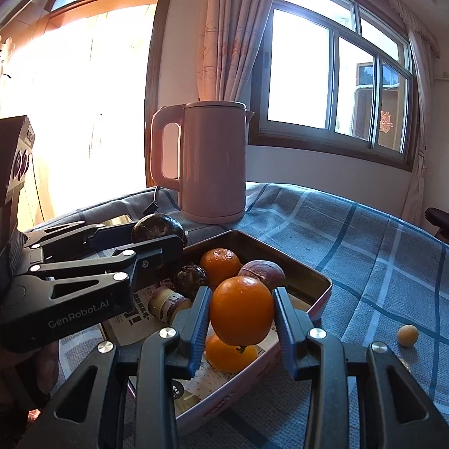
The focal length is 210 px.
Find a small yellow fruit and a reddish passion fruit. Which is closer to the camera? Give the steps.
Small yellow fruit: pixel (407, 335), depth ≈ 15.9 cm
Reddish passion fruit: pixel (266, 273), depth ≈ 20.3 cm
Comparison: 15.9 < 20.3
Closer to the camera: small yellow fruit
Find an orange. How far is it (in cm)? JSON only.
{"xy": [241, 311], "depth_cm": 10.1}
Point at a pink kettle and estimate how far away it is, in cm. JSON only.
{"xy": [215, 162], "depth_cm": 36.1}
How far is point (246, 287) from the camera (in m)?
0.11
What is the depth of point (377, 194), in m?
1.60
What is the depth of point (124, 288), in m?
0.09
